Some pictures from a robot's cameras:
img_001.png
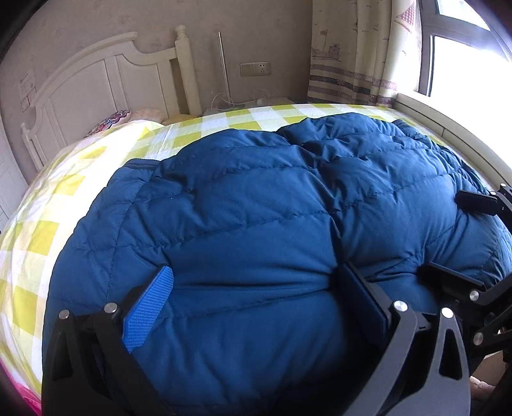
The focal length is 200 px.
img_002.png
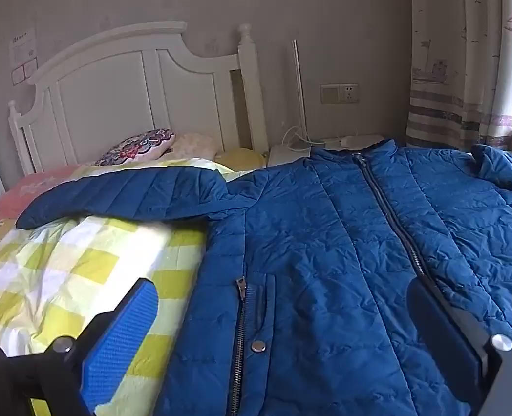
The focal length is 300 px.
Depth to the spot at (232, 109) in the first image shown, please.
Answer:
Around 907 millimeters.
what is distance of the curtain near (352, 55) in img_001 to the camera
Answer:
569 millimeters.
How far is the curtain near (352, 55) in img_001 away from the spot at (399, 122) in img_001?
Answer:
Close to 630 millimeters.
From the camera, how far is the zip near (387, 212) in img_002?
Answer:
It's 392 millimeters away.
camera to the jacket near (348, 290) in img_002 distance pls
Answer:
It's about 272 millimeters away.
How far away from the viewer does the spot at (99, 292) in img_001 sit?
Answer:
Somewhere near 86 millimeters.
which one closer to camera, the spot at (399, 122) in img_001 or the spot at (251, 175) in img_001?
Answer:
The spot at (251, 175) in img_001 is the nearer one.
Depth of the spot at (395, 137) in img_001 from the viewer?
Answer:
Around 176 millimeters.
